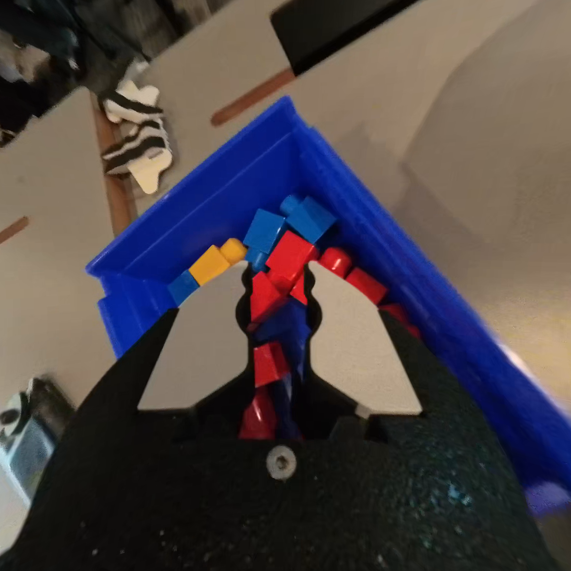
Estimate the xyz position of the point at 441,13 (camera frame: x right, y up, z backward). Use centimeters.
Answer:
(15.7, 27.4, -26.2)

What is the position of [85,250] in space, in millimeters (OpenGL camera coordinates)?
(-258, 46, -326)

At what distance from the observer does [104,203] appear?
0.33 metres

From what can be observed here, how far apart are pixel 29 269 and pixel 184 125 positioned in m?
0.30

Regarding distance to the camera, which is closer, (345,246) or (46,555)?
(46,555)

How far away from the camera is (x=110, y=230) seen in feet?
1.03

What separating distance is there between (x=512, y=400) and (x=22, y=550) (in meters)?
0.19

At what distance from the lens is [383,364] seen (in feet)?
0.25

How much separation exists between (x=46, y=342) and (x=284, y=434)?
324mm

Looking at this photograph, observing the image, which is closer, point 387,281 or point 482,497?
point 482,497

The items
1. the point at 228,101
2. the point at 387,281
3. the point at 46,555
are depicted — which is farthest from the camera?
the point at 228,101

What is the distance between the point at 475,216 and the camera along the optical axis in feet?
0.74

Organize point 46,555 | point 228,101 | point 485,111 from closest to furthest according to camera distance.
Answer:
point 46,555
point 485,111
point 228,101

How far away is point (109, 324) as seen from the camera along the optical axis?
195 millimetres

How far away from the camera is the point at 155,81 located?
37.5 centimetres

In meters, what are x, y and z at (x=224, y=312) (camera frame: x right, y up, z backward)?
(-0.022, -0.010, -0.092)

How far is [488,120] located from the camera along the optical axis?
23.4 cm

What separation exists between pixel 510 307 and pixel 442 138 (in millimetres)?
161

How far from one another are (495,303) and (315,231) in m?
0.16

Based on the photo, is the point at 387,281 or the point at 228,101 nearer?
the point at 387,281

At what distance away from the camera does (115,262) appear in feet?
0.72

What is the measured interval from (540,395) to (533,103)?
253mm

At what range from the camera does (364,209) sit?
0.527 ft
